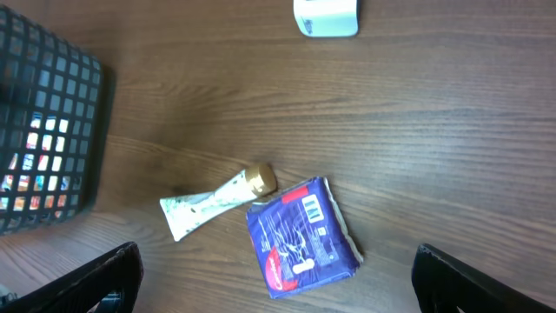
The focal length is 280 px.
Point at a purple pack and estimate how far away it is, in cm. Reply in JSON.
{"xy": [309, 256], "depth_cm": 35.3}
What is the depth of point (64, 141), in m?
0.534
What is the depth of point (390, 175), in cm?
38.1
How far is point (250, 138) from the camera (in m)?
0.473
